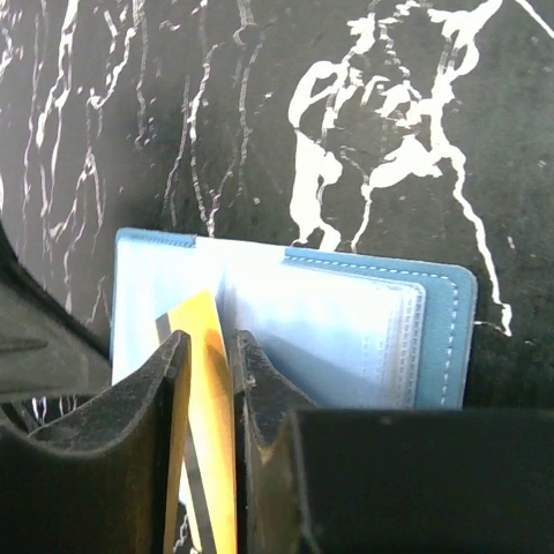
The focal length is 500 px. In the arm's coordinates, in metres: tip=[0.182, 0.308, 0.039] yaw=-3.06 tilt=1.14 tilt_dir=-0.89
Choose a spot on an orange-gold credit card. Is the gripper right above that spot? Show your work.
Orange-gold credit card: pixel (194, 317)
Spot straight below the gripper: (267, 334)
Offset right in the picture ≈ -0.025 m
Offset up in the picture ≈ 0.004 m
Picture right, in the arm's axes = (cos(yaw), sin(yaw)) = (cos(-3.06), sin(-3.06)) = (-0.997, -0.082)
Picture up, in the arm's axes = (-sin(yaw), cos(yaw)) = (0.082, -0.997)
Move = offset right * picture right + offset up * picture up = -0.025 * (-0.997, -0.082) + 0.004 * (0.082, -0.997) = (0.025, -0.002) m
Goal = tip + move = (0.182, 0.308) + (0.025, -0.002) = (0.207, 0.306) m
Distance to move = sqrt(0.025^2 + (-0.002)^2) = 0.025 m
Lined up (within 0.02 m)? 0.025 >= 0.02, so no
